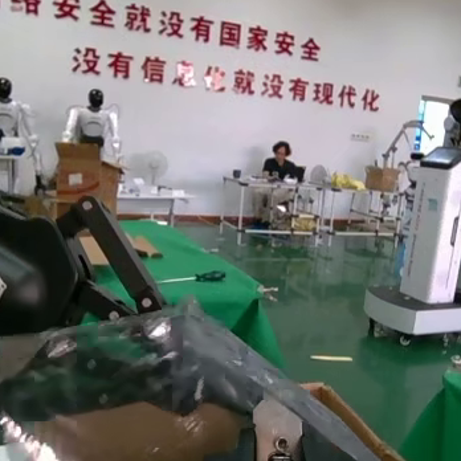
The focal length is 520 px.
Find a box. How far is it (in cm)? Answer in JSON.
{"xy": [383, 179], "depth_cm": 606.0}
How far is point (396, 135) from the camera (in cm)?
678.4
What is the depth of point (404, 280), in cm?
331.5
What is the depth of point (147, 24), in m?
5.560
